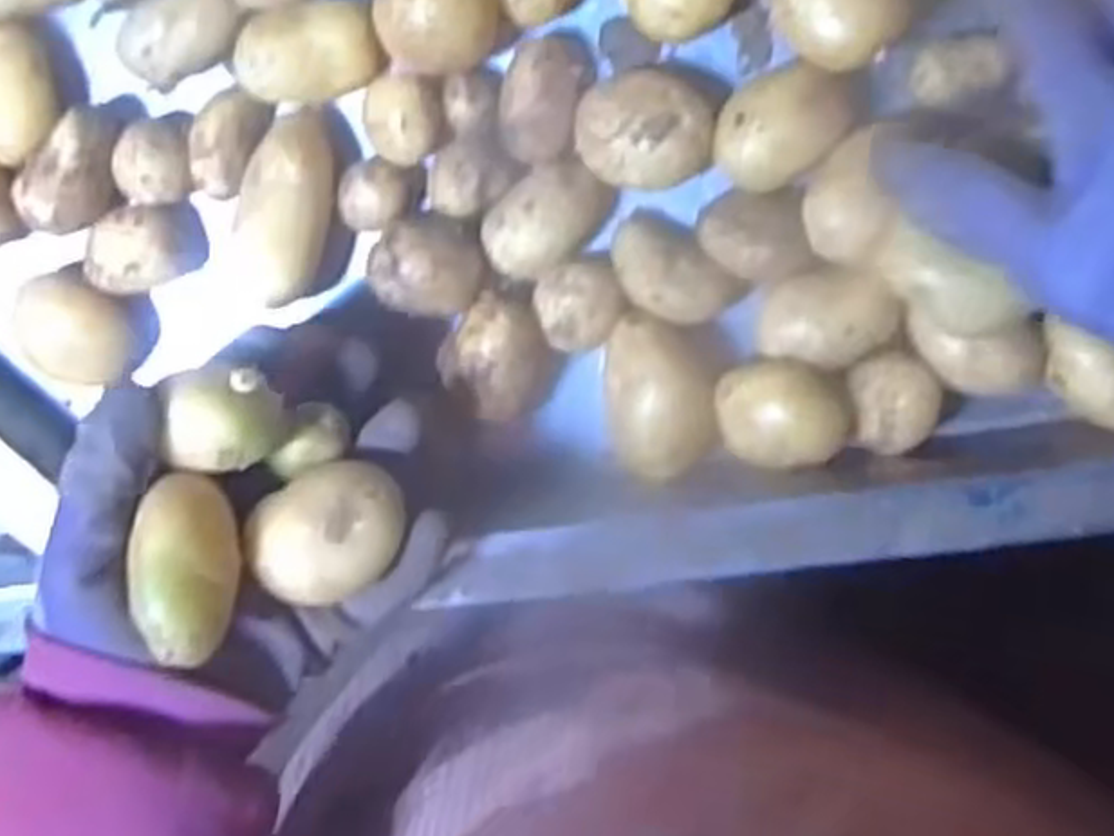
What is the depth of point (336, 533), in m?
0.396
